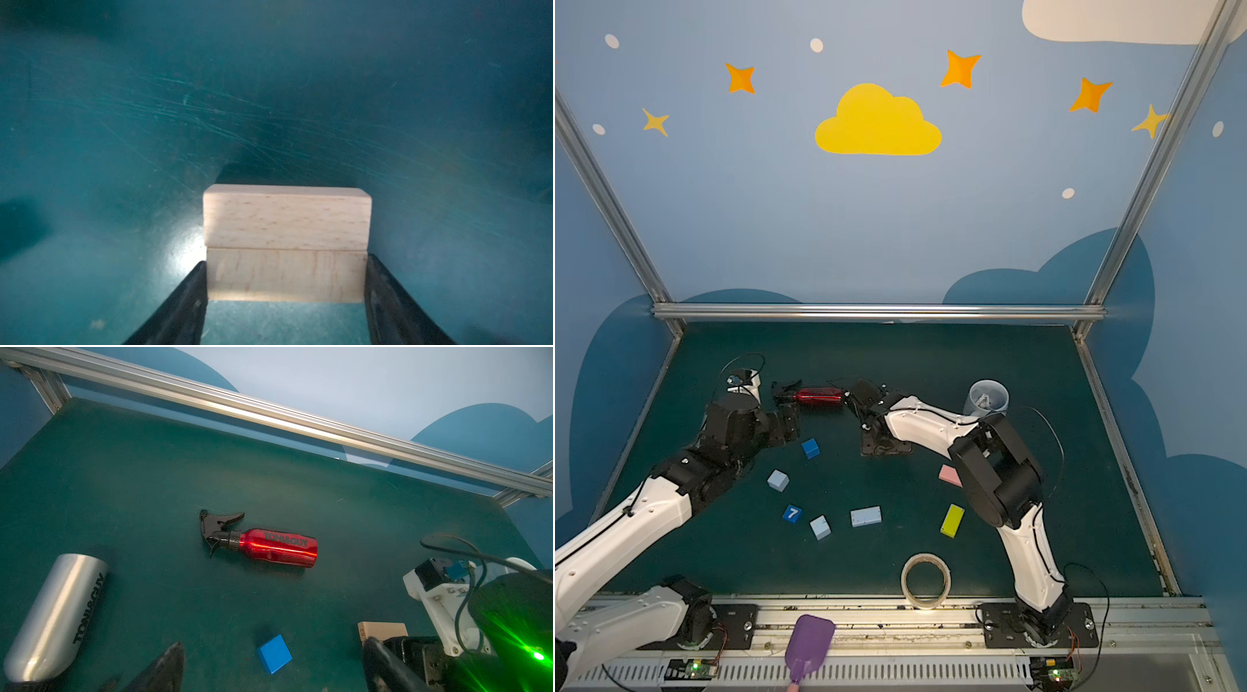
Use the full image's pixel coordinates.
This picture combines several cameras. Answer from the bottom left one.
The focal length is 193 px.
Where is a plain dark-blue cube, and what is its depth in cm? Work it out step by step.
Location: (274, 655)
Edge pixels: (261, 661), (288, 648)
Size in the image = √((288 - 261)² + (661 - 648)²) = 30 px
Physical size ≈ 3.4 cm
Depth = focal length · physical size / size in the image = 193 · 3.4 / 30 = 21.9 cm
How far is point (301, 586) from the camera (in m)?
0.31
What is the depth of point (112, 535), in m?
0.27
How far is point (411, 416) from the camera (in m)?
0.41
